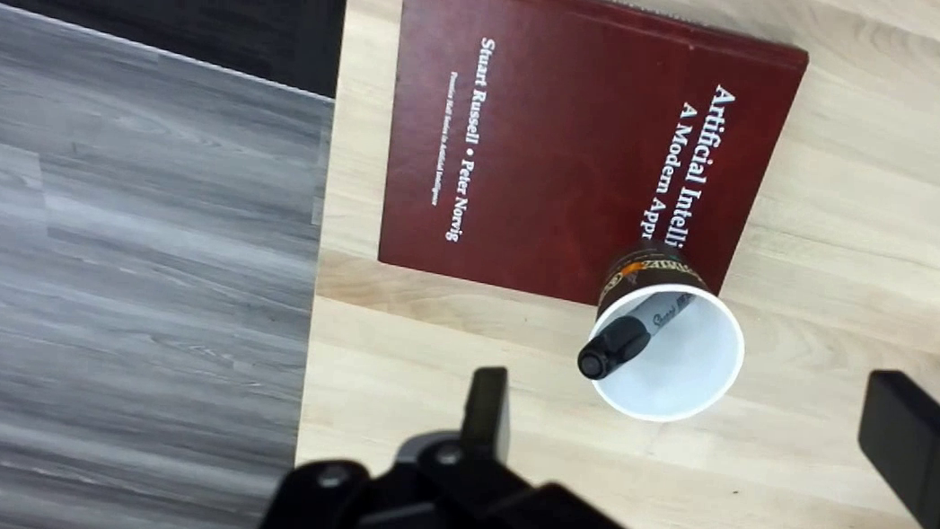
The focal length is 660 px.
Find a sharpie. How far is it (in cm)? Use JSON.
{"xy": [626, 335], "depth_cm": 36.0}
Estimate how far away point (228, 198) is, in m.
1.365
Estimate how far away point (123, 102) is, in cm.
127.4
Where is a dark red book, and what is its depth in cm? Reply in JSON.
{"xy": [590, 113], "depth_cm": 41.2}
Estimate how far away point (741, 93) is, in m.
0.404
